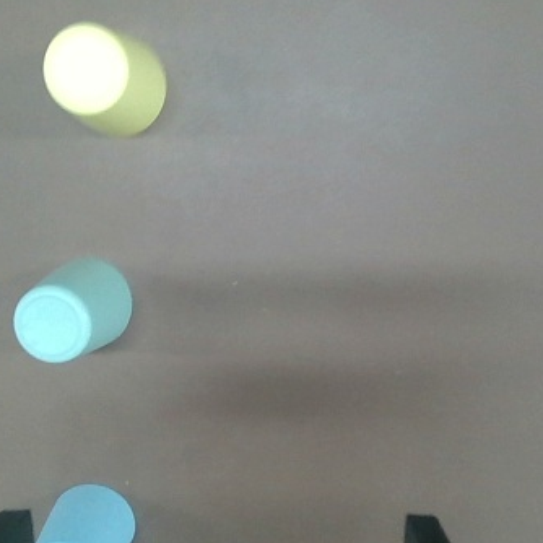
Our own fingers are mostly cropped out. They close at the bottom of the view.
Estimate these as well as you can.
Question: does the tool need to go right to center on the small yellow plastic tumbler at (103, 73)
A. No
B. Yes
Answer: A

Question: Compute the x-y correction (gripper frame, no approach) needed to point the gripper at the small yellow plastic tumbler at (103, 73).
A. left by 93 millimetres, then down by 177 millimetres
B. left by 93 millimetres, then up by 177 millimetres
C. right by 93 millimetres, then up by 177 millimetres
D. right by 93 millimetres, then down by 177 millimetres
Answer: B

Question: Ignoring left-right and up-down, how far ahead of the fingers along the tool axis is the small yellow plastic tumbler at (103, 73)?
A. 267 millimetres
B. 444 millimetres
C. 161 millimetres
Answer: A

